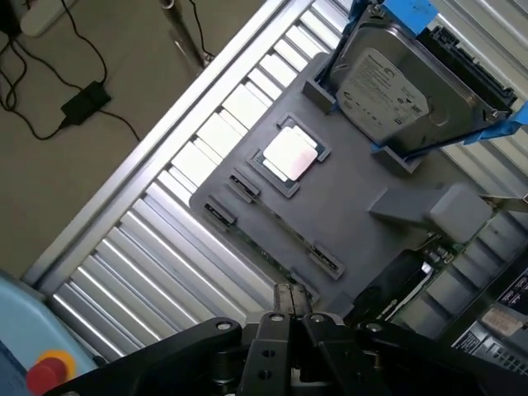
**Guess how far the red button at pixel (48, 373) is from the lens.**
28 centimetres.

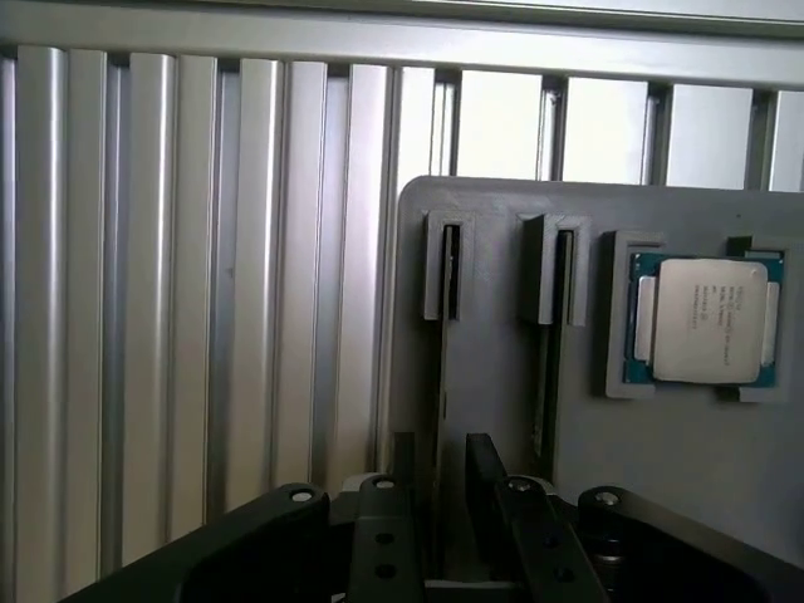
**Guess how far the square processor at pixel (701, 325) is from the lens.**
17 centimetres.

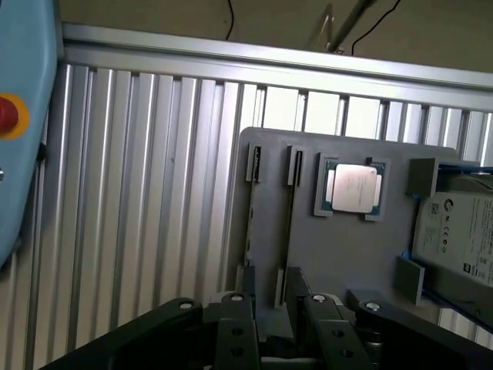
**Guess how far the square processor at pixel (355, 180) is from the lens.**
27 centimetres.

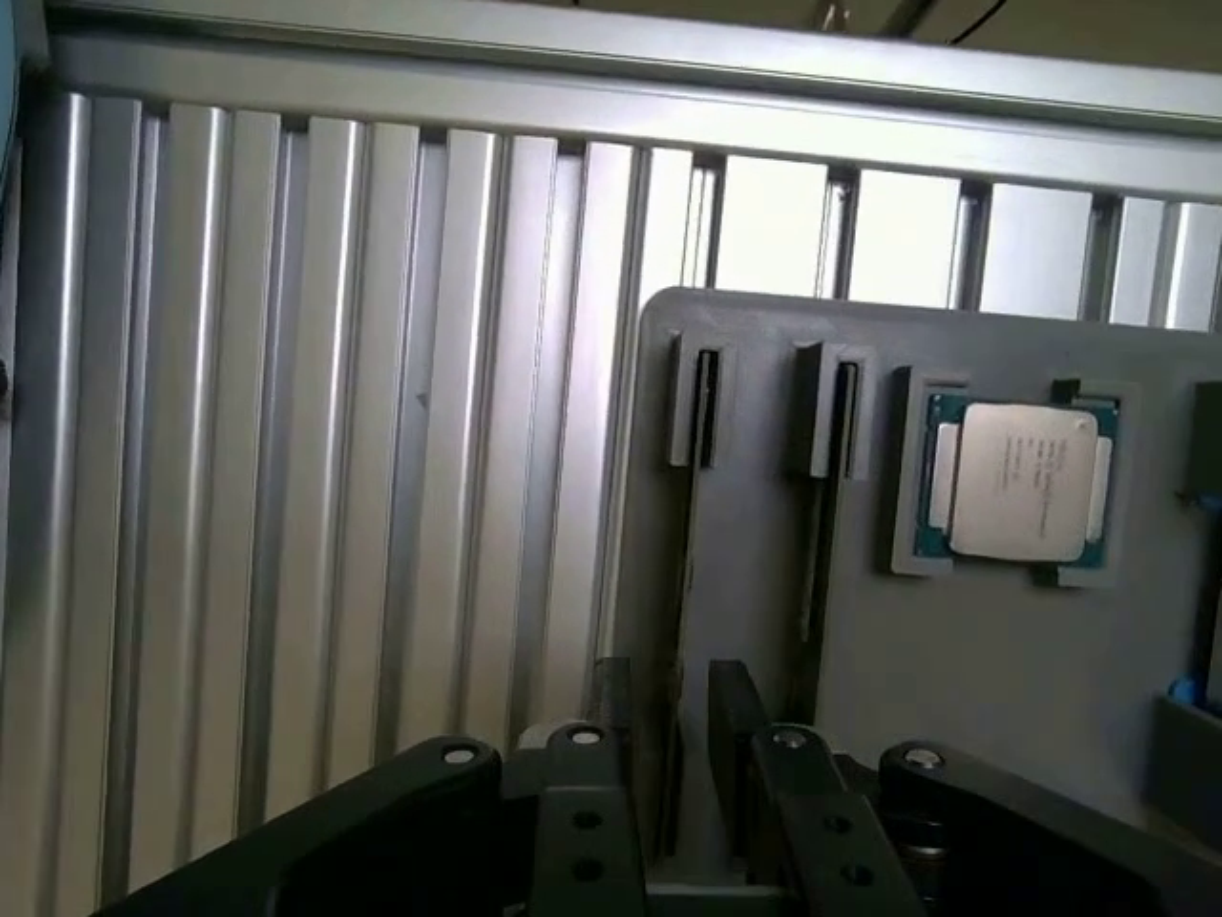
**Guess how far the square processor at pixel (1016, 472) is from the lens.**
20 centimetres.

